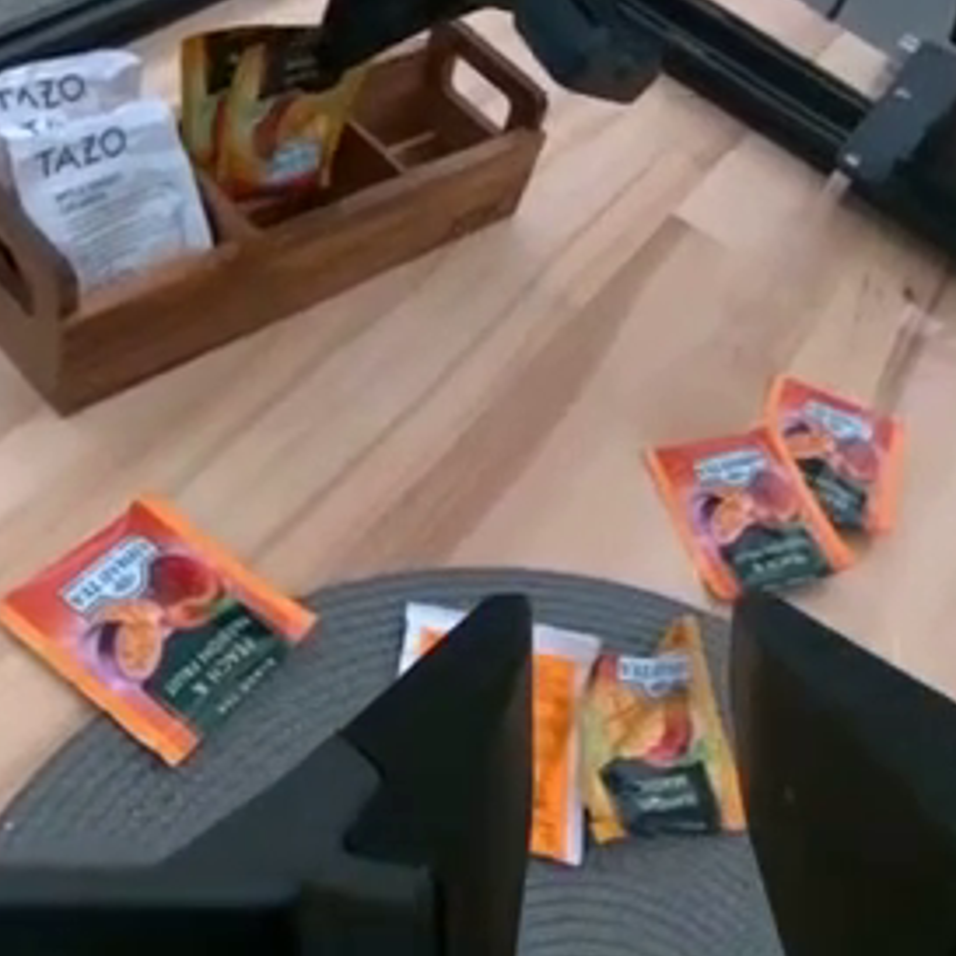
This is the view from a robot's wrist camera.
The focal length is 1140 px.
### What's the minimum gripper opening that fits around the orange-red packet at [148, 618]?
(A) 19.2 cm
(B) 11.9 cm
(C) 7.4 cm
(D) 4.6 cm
(C)

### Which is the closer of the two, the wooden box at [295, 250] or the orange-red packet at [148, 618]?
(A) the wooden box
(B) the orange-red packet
(B)

